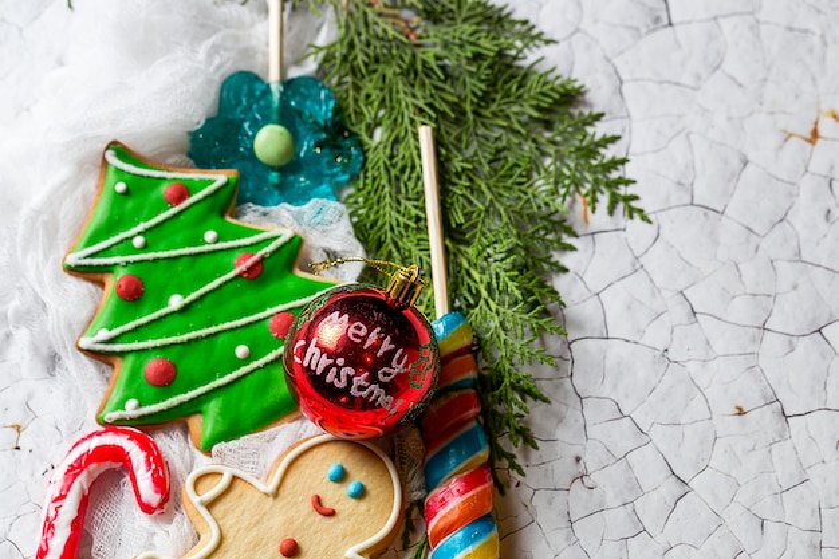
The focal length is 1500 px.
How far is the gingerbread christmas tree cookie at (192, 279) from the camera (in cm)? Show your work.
Opposite edges: (227, 170), (159, 424)
Actual size ≈ 8.4 cm
Size in pixels = √((227 − 159)² + (424 − 170)²) = 263 px
Depth = focal length × actual size / size in pixels = 1500 × 8.4 / 263 = 47.9 cm
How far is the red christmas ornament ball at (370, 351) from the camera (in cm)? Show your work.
Opposite edges: (284, 361), (438, 361)
Actual size ≈ 4.5 cm
Size in pixels = 438 − 284 = 154 px
Depth = focal length × actual size / size in pixels = 1500 × 4.5 / 154 = 43.8 cm
